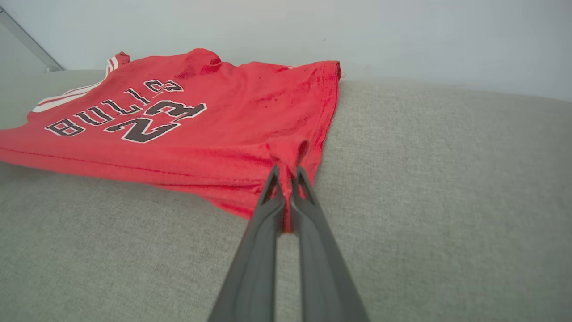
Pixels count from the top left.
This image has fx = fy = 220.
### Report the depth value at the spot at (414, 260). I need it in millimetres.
approximately 148 millimetres

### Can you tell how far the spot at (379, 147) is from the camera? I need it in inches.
approximately 8.2 inches

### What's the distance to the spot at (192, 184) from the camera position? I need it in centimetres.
approximately 17.9 centimetres

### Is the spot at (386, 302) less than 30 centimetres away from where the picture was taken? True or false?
true

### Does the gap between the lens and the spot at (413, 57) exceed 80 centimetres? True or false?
false

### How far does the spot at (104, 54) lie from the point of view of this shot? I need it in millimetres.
approximately 604 millimetres

